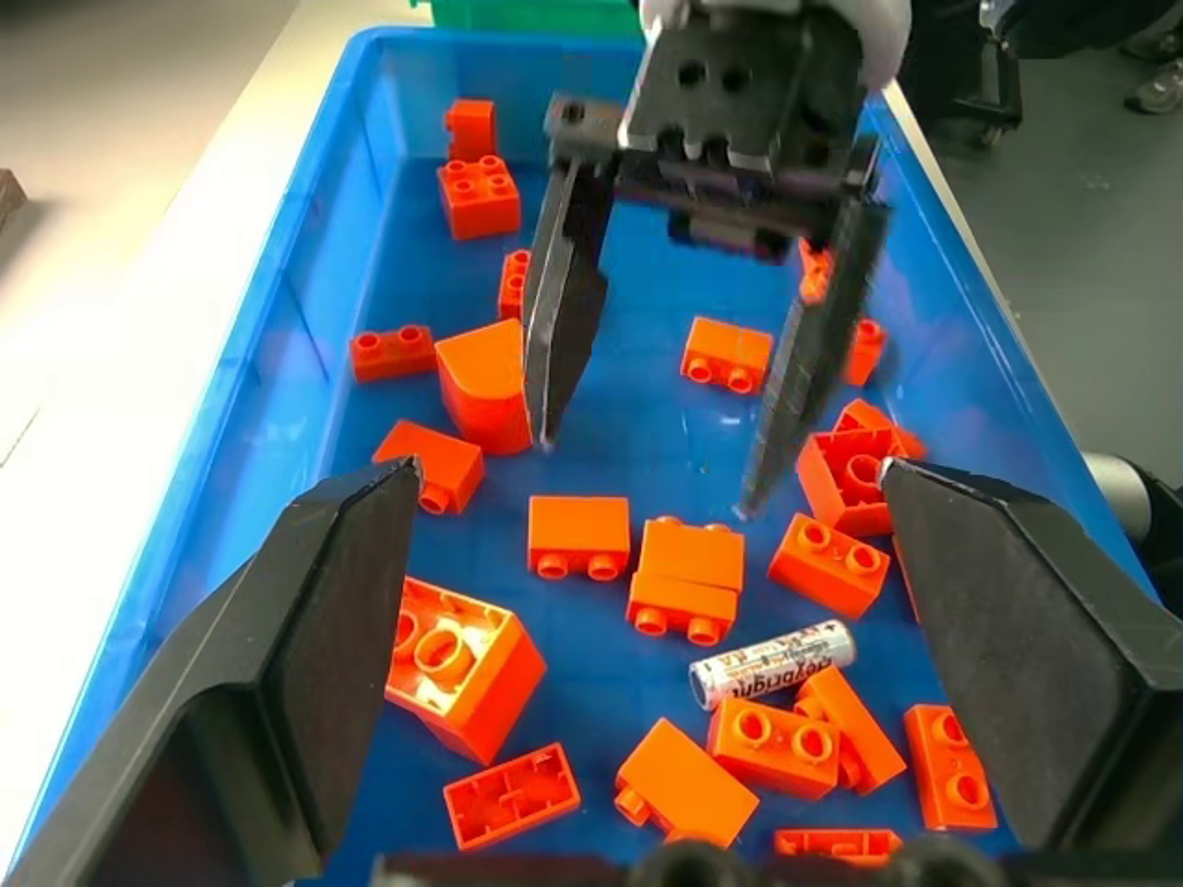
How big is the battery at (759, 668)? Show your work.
Physical size ≈ 4.6 cm
Edge pixels: (692, 689), (852, 640)
Apparent size = √((852 - 692)² + (689 - 640)²) = 167 px
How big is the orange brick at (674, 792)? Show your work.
Physical size ≈ 2.9 cm
Edge pixels: (629, 756), (733, 839)
Apparent size = √((733 - 629)² + (839 - 756)²) = 133 px
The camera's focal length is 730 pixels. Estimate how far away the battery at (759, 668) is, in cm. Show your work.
Depth = focal length × physical size / apparent size = 730 × 4.6 / 167 = 20.1 cm
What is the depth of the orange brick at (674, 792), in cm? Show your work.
Depth = focal length × physical size / apparent size = 730 × 2.9 / 133 = 15.9 cm
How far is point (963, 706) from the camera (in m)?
0.08
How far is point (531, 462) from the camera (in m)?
0.24
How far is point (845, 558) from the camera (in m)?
0.21
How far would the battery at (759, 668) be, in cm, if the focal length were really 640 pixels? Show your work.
Depth = focal length × physical size / apparent size = 640 × 4.6 / 167 = 17.6 cm
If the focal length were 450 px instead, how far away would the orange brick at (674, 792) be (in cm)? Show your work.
Depth = focal length × physical size / apparent size = 450 × 2.9 / 133 = 9.8 cm
